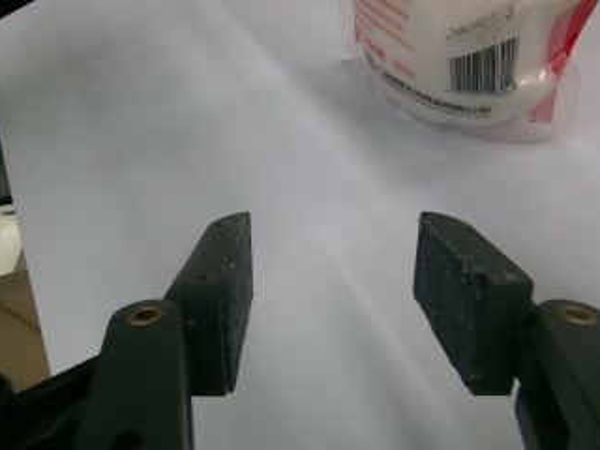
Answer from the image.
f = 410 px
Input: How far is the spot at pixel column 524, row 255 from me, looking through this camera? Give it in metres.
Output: It's 0.160 metres away.
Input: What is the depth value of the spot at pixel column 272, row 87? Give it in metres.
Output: 0.240 metres.
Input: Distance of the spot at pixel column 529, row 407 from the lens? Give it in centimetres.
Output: About 6.5 centimetres.
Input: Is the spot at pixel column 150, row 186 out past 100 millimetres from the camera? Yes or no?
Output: yes
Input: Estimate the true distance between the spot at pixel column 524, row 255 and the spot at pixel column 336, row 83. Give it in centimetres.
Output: Roughly 13.4 centimetres in a straight line.
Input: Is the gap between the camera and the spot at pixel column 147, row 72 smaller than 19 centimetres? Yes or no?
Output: no
